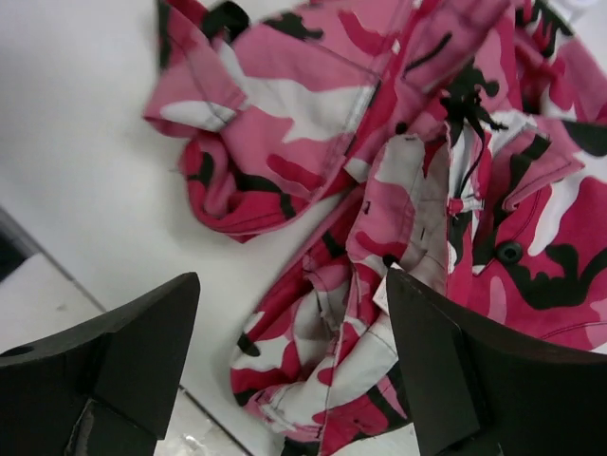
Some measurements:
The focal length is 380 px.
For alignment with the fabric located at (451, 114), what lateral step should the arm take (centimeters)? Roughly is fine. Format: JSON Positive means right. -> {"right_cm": 10}
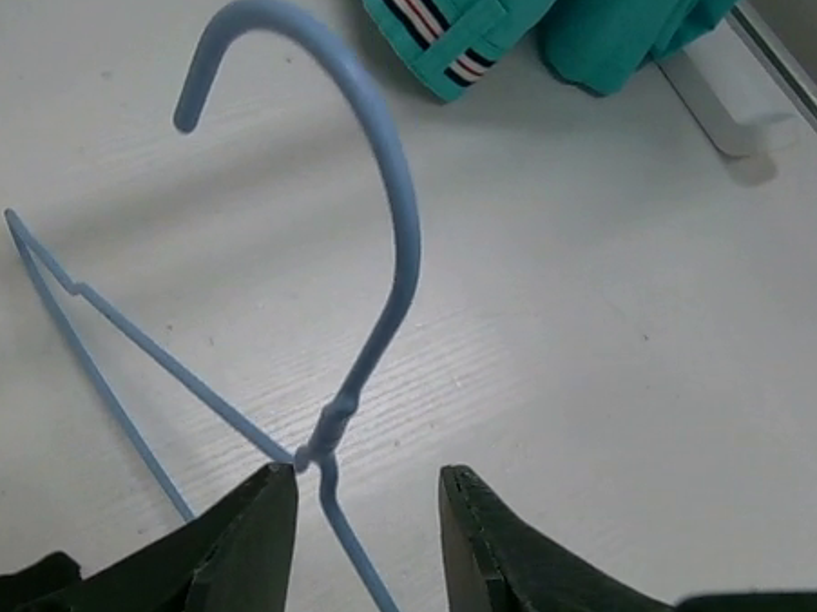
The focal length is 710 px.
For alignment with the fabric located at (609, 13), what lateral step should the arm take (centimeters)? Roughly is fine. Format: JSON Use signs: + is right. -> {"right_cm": 11}
